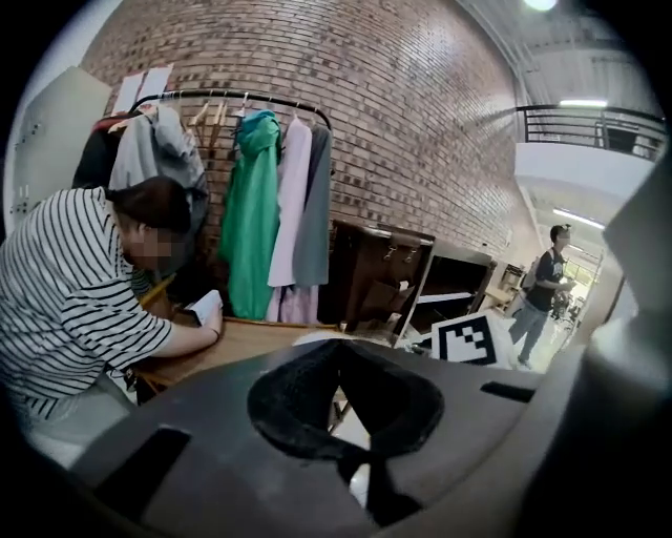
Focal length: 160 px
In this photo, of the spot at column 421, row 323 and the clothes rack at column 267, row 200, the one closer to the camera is the clothes rack at column 267, row 200.
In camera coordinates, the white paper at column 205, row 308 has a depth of 425 millimetres.
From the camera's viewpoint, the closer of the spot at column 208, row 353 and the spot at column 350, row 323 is the spot at column 208, row 353.
